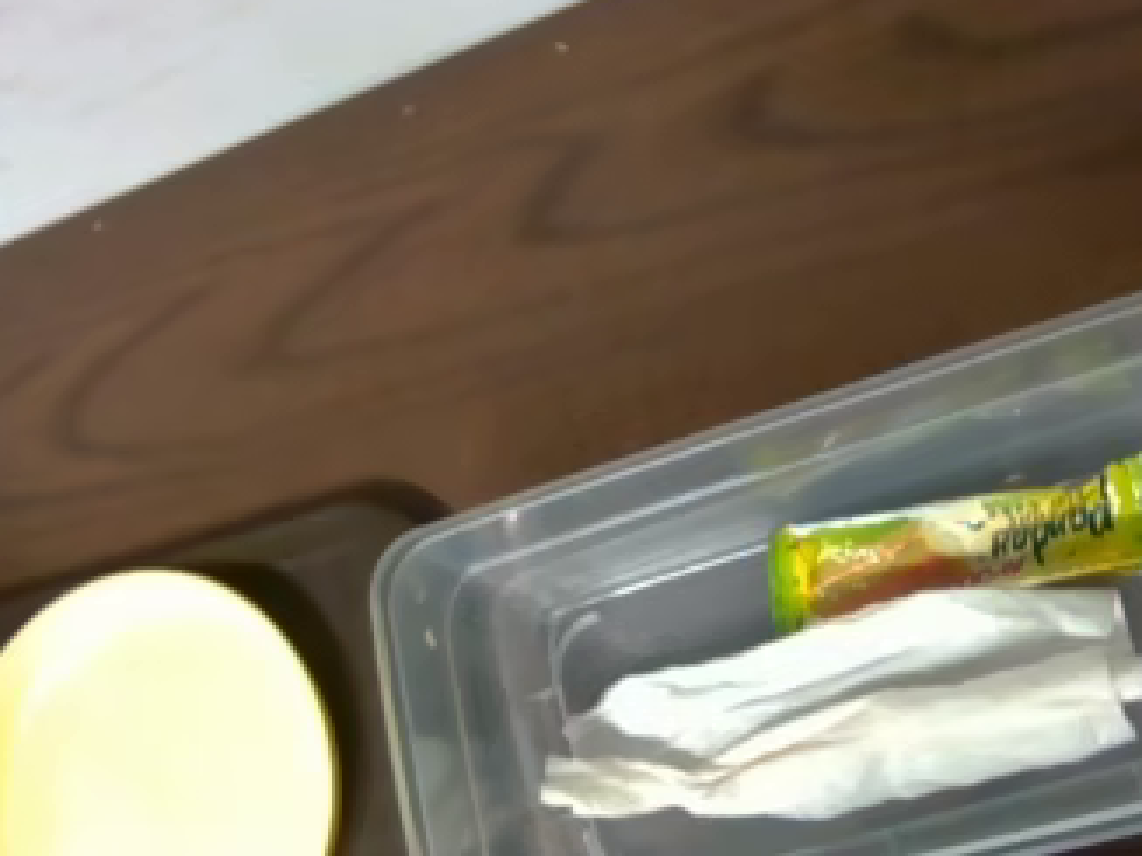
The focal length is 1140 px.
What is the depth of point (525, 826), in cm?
40.0
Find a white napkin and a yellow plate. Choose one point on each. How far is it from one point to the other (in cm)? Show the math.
White napkin: at (951, 690), depth ≈ 35.9 cm
Yellow plate: at (144, 752), depth ≈ 47.3 cm
Offset in the image plane ≈ 31.2 cm
Depth offset = 47.3 - 35.9 = 11.4 cm
Distance = √(offset in the image plane² + depth offset²) = √(31.2² + 11.4²) = 33.2 cm
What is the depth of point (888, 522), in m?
0.375
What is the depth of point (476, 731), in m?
0.388
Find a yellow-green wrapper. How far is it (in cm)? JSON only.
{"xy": [1091, 525], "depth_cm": 36.3}
